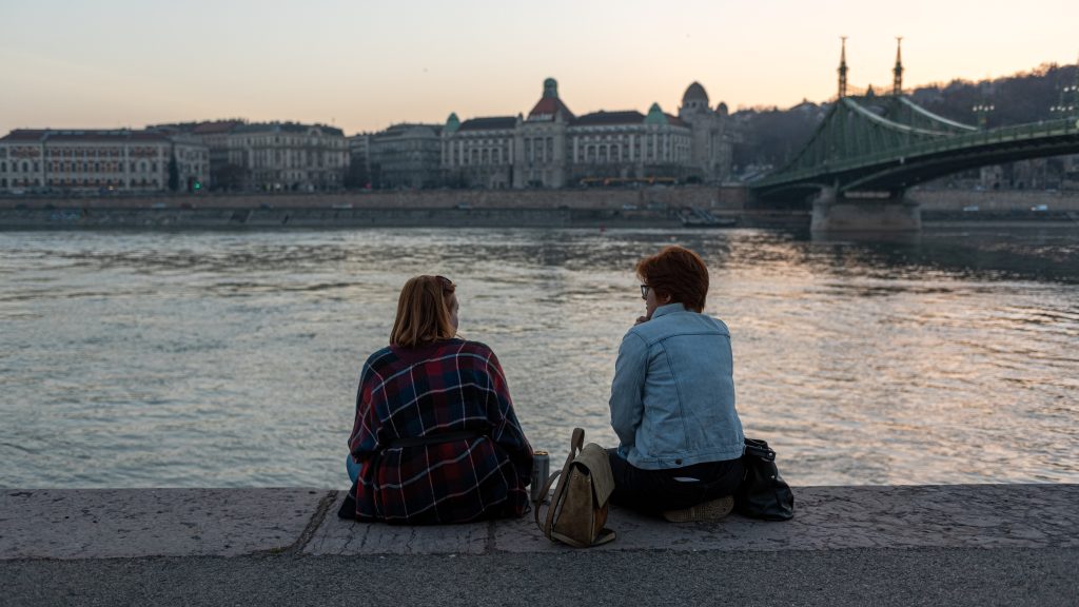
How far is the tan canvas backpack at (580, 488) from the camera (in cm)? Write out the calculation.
Opposite edges: (576, 427), (580, 548)
Real size ≈ 39.4 cm
Apparent size = √((580 - 576)² + (548 - 427)²) = 121 px
Focal length ≈ 1040 px
Distance = focal length × real size / apparent size = 1040 × 39.4 / 121 = 338.6 cm
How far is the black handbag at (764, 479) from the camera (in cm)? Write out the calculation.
Opposite edges: (764, 440), (764, 521)
Real size ≈ 28.7 cm
Apparent size = 521 - 440 = 81 px
Distance = focal length × real size / apparent size = 1040 × 28.7 / 81 = 368.5 cm
